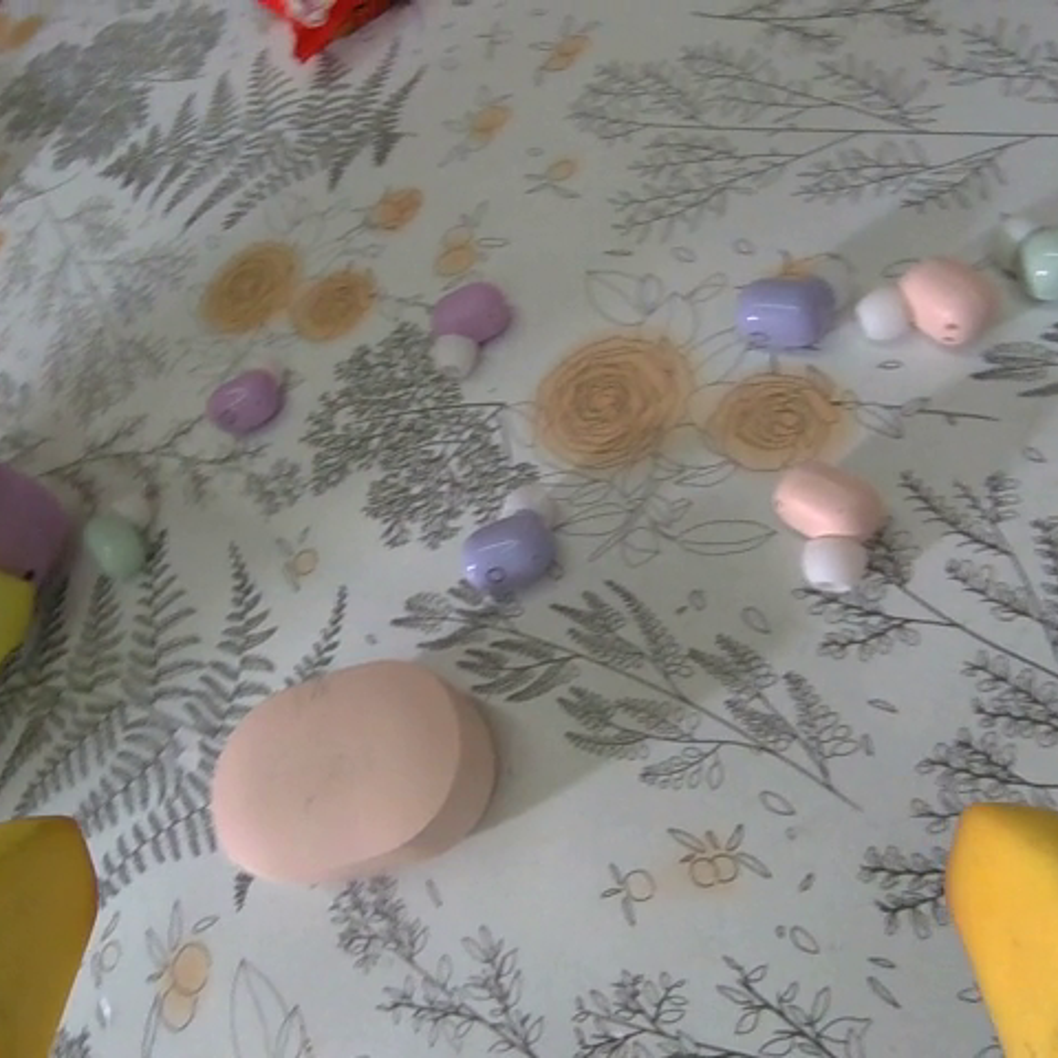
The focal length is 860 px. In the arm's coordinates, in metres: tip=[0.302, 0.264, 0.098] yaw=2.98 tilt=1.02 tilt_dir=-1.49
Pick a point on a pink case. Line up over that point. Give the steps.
Pink case: pixel (351, 772)
Where the gripper would land: (687, 926)
Offset right in the image: about -0.057 m
Offset up in the image: about 0.028 m
Image right, in the arm's axes = (cos(yaw), sin(yaw)) = (cos(2.98), sin(2.98)) = (-0.987, 0.161)
Image up, in the arm's axes = (-sin(yaw), cos(yaw)) = (-0.161, -0.987)
Move = offset right * image right + offset up * image up = -0.057 * (-0.987, 0.161) + 0.028 * (-0.161, -0.987) = (0.052, -0.037) m
New position = tip + move = (0.302, 0.264) + (0.052, -0.037) = (0.354, 0.227) m
Length of the move = sqrt(0.052^2 + (-0.037)^2) = 0.064 m
Lined up before the move (within 0.02 m)? 0.064 >= 0.02, so no
